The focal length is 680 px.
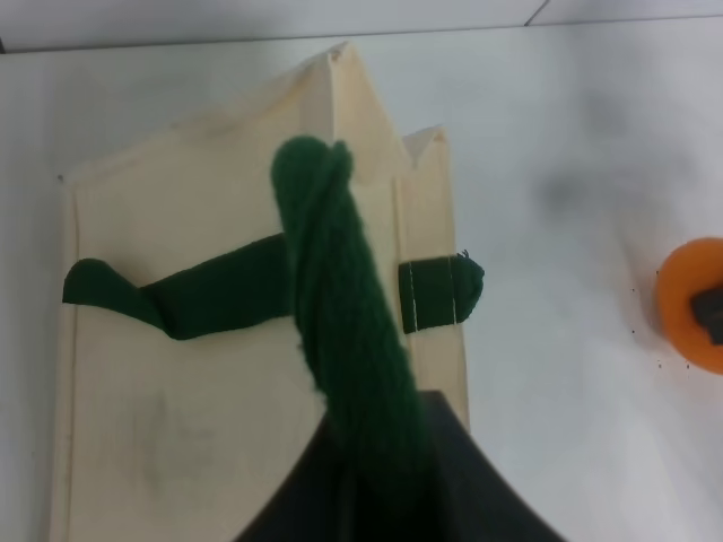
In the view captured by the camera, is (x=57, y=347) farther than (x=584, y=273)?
No

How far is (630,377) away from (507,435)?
0.395 ft

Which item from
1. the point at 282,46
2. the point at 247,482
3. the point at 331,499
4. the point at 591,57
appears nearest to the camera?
the point at 331,499

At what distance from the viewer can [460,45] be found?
1.801 feet

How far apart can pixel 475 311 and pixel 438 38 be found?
0.217m

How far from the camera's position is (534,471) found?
512 millimetres

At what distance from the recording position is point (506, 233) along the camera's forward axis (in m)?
0.536

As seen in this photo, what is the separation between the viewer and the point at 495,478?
9.2 cm

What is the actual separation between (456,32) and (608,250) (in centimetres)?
21.5

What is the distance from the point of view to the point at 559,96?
0.572 metres

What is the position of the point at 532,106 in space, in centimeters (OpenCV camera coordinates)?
(13.5, -13.8, 56.3)

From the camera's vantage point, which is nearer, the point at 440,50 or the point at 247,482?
the point at 247,482

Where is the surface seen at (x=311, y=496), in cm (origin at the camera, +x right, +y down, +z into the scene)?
(-0.7, 2.8, 8.7)

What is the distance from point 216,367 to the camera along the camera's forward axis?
15.51 inches

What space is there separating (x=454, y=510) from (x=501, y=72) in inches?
20.54

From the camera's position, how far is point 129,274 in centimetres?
41.6

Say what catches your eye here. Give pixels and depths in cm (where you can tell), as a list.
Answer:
- bag [193, 395]: 39.6 cm
- twisted green handle [340, 328]
- orange [691, 303]

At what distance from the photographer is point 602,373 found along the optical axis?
54.4cm
